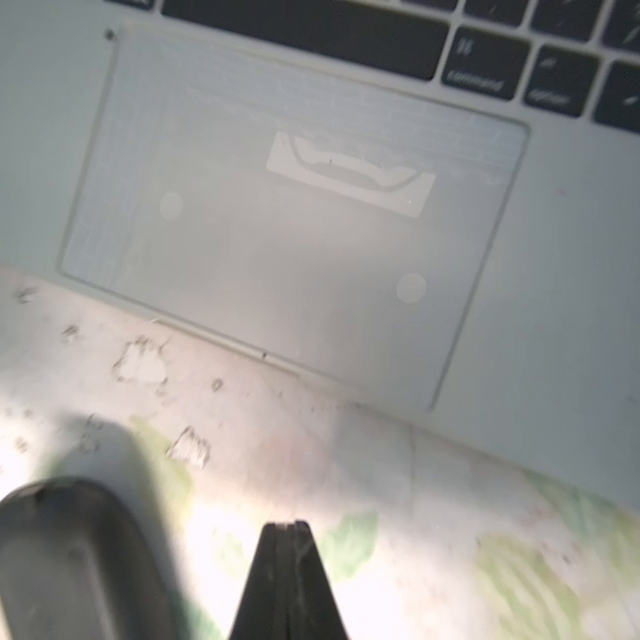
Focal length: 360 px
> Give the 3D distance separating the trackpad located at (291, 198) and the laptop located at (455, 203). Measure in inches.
~2.1 in.
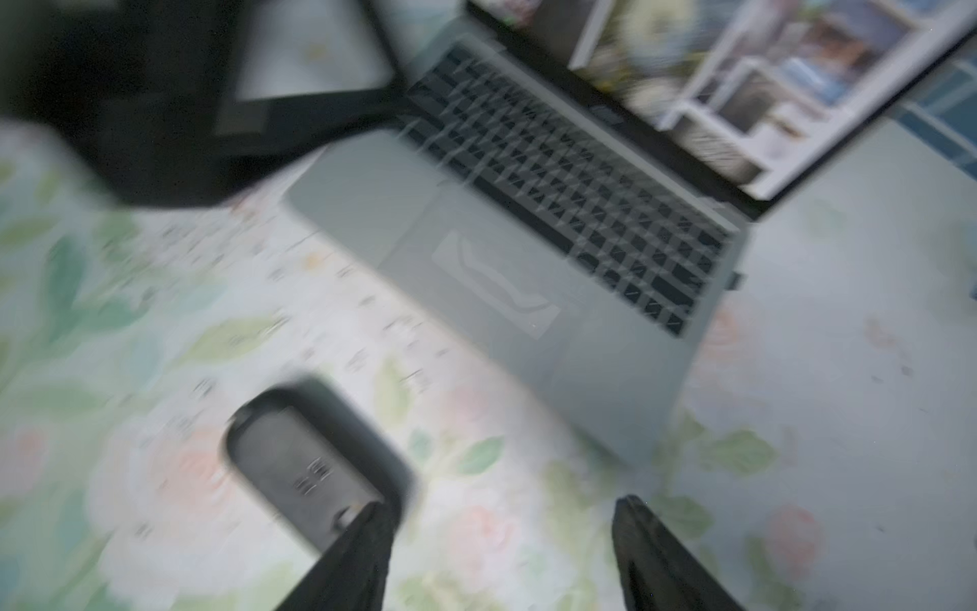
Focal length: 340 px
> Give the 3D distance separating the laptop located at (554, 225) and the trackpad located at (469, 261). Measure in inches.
~2.9 in.
